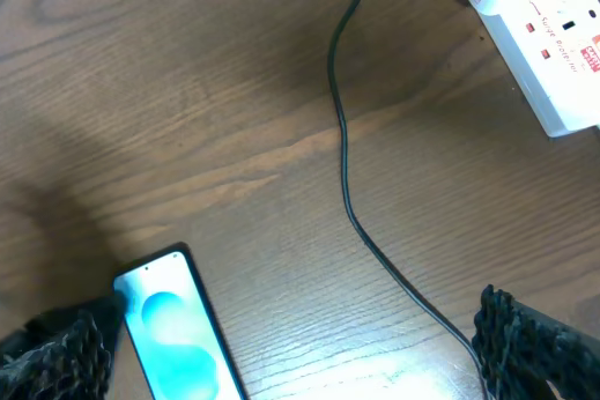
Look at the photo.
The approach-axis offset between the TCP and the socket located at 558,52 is 21.3 cm.
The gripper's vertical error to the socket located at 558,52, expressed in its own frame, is 6.1 cm up.
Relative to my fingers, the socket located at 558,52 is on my right.
